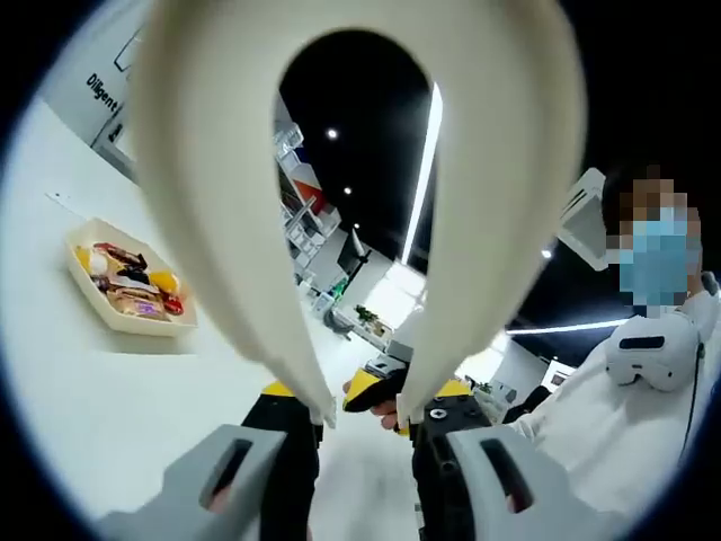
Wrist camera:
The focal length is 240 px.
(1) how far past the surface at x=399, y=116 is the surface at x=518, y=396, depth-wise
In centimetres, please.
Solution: Roughly 223 cm.
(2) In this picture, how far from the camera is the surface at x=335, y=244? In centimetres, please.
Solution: It's roughly 538 cm from the lens.
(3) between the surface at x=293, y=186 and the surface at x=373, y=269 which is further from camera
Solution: The surface at x=373, y=269 sits farther back.
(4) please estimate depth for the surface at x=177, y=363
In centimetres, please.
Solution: I'd say 17 cm.
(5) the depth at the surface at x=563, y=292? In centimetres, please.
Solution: Depth: 298 cm.
